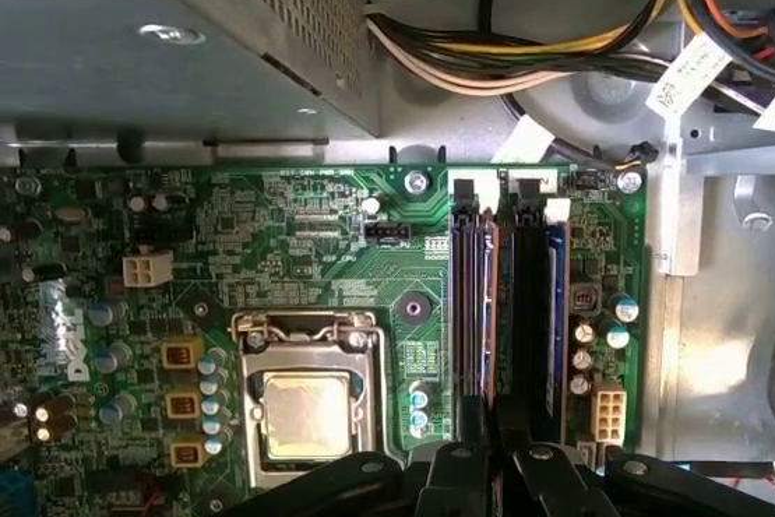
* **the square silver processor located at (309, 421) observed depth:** 8 in.
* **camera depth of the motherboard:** 8 in.
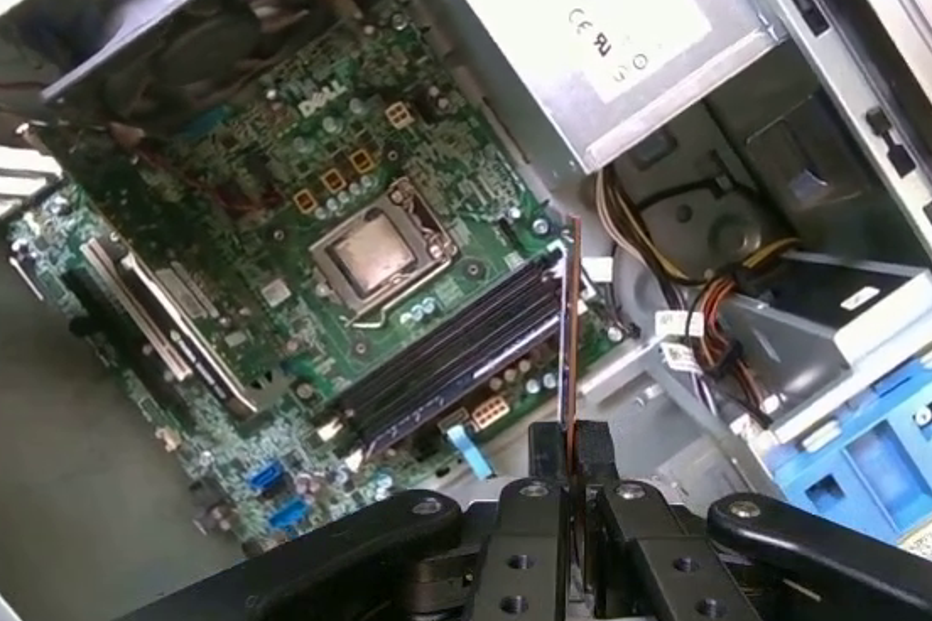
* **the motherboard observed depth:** 14 in.
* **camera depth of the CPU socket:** 14 in.
